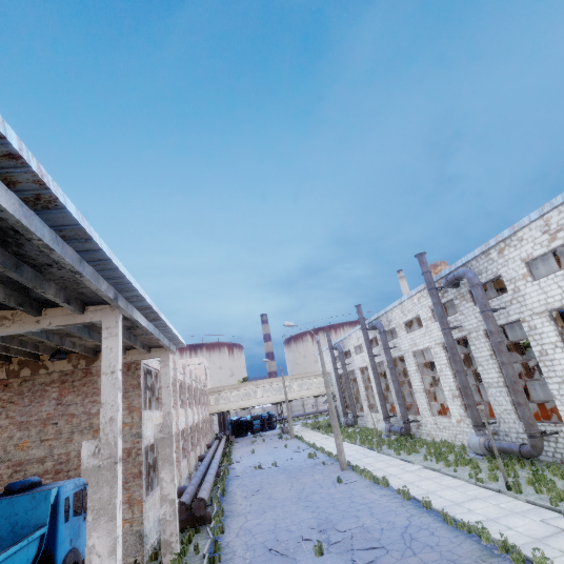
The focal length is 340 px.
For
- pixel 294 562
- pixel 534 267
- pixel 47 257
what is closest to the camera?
pixel 47 257

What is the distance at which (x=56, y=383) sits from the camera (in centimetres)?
1480

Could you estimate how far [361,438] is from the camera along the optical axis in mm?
32506

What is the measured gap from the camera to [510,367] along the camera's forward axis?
1774cm

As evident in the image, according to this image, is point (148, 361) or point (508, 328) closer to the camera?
point (148, 361)

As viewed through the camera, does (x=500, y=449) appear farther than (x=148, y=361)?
Yes

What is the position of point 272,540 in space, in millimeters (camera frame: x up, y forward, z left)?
(-10068, 13539, 405)

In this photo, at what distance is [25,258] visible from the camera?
19.2 ft

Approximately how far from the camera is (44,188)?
13.7 feet

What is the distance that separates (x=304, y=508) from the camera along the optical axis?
16561 millimetres

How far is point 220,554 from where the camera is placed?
13063mm

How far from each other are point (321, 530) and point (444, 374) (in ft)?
51.4

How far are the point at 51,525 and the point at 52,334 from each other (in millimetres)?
5419

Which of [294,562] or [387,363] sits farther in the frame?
[387,363]

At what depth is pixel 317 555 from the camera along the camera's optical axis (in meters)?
11.5

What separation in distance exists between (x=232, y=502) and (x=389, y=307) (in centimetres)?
2017

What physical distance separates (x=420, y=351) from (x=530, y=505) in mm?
17419

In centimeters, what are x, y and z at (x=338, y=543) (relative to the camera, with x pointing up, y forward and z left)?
(-917, 1223, -196)

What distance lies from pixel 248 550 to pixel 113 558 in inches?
305

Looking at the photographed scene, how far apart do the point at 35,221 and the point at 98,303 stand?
444 cm

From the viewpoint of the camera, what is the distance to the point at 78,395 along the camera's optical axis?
14763 millimetres

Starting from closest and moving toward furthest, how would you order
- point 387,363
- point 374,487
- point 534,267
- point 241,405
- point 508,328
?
point 374,487, point 534,267, point 387,363, point 508,328, point 241,405

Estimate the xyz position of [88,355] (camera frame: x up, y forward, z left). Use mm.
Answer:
(-3039, 14018, 8067)
